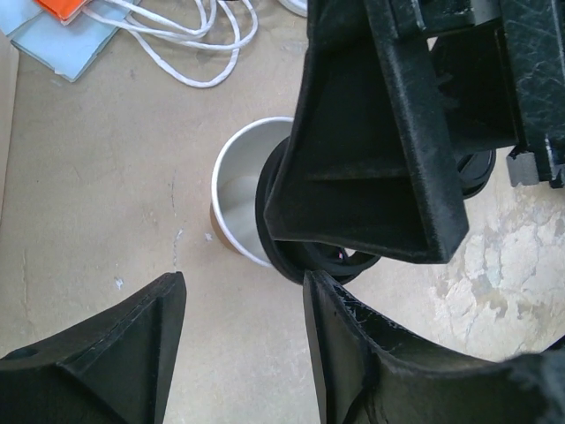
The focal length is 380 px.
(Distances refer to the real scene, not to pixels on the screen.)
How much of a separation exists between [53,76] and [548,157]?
0.980ft

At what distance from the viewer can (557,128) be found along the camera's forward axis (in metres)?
0.10

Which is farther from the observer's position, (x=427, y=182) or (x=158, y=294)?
(x=158, y=294)

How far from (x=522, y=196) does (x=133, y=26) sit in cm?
39.7

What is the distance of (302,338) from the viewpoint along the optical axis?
0.984 ft

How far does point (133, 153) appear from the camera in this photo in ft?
0.91

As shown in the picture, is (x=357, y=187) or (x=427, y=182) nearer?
(x=427, y=182)

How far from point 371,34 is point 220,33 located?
0.831 ft

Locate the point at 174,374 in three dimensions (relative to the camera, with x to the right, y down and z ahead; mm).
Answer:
(-77, 116, 264)

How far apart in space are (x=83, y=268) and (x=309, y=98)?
0.704 feet

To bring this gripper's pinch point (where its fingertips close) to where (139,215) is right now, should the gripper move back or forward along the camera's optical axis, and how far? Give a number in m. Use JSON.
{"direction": "forward", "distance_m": 0.124}

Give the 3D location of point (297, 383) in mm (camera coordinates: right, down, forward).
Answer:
(11, 133, 293)

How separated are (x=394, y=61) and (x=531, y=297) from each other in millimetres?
395

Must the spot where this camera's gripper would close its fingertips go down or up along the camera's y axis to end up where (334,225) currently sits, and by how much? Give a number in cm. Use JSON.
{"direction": "up", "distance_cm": 2.2}

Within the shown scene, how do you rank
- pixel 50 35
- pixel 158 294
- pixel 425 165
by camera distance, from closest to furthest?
pixel 425 165 < pixel 158 294 < pixel 50 35

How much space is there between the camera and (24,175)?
250 mm

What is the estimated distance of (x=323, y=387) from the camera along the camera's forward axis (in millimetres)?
119

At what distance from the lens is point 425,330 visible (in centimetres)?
33.9

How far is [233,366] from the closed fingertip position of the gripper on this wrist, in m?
0.16

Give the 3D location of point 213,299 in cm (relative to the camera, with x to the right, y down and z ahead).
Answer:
(-5.2, 6.6, 28.1)

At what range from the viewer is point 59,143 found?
261mm

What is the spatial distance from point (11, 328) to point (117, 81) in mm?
187

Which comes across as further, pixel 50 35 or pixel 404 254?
pixel 50 35

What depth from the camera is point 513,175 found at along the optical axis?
10.5 centimetres

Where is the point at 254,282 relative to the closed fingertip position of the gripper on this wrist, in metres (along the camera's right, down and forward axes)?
(-0.007, 0.028, 0.146)

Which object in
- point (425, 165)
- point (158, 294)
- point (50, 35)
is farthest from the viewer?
point (50, 35)

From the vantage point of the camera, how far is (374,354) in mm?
70
